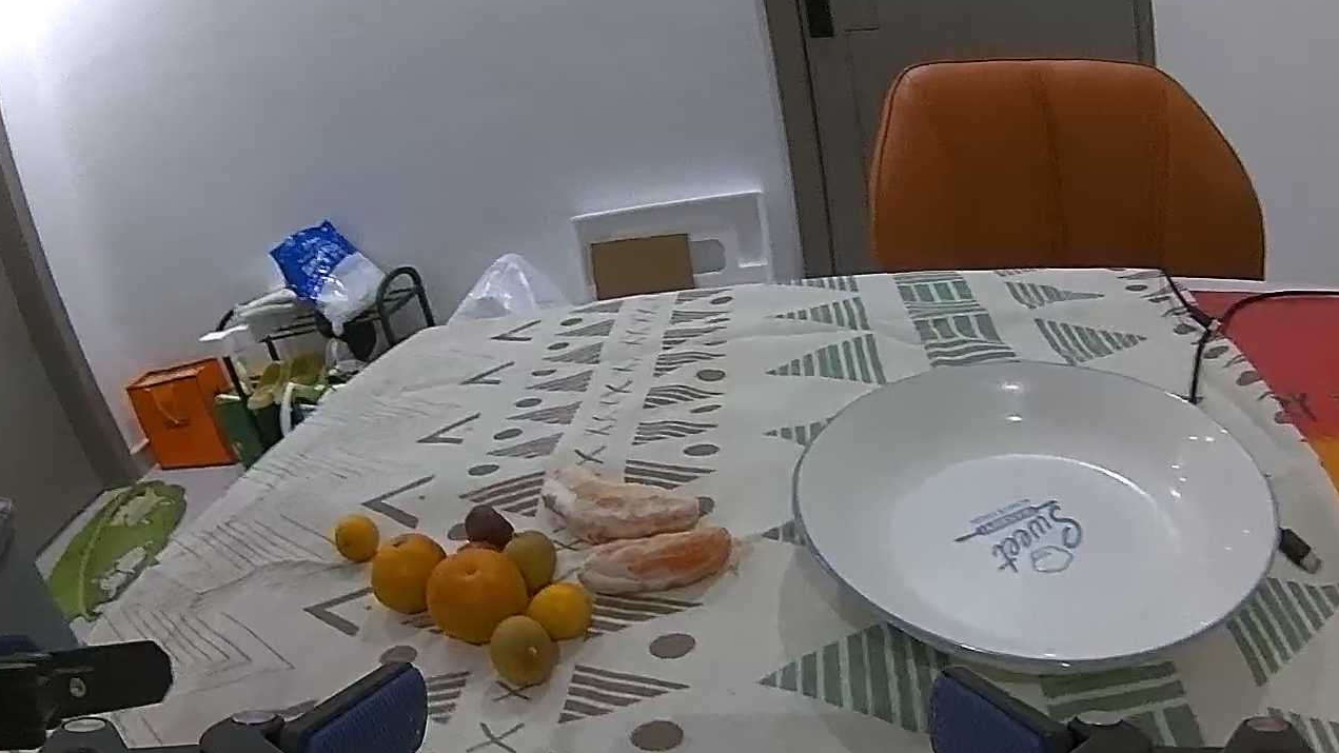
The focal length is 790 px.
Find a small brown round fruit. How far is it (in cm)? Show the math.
Location: (525, 653)
Opposite edges: (495, 626), (546, 677)
Apparent size = sqrt((546 - 495)^2 + (677 - 626)^2) = 72 px
True size: about 2.8 cm
Distance = focal length * true size / apparent size = 790 * 2.8 / 72 = 30.7 cm
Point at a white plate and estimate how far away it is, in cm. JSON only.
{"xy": [1017, 511], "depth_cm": 33.1}
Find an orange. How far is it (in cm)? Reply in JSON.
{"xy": [478, 592], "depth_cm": 32.0}
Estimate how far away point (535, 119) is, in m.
1.72
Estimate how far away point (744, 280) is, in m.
1.82
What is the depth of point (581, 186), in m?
1.80
